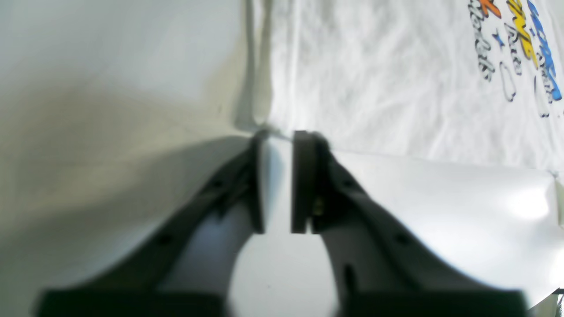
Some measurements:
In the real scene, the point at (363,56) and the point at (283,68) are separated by 6cm, point to point.
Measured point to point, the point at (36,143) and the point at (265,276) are 10cm apart.
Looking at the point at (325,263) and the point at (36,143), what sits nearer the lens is the point at (36,143).
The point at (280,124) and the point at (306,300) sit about 9cm from each other.
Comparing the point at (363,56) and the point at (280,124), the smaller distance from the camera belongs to the point at (280,124).
